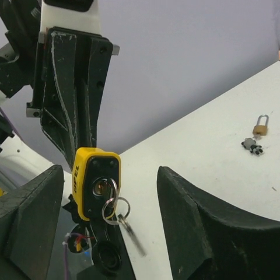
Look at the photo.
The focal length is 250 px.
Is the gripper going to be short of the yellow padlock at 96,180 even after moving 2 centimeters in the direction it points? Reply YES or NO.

NO

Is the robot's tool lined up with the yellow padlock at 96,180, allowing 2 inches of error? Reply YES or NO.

YES

